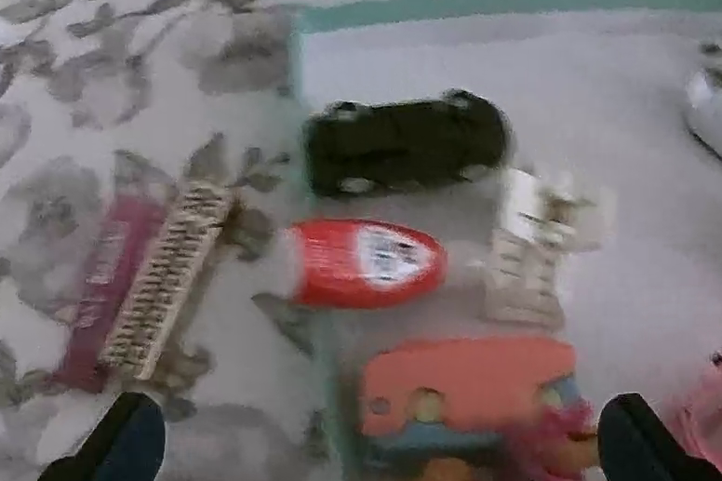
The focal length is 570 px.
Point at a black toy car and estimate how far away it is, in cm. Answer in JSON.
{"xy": [454, 138], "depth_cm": 20.8}
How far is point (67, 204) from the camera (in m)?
0.23
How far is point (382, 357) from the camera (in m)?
0.18
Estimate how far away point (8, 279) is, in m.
0.21
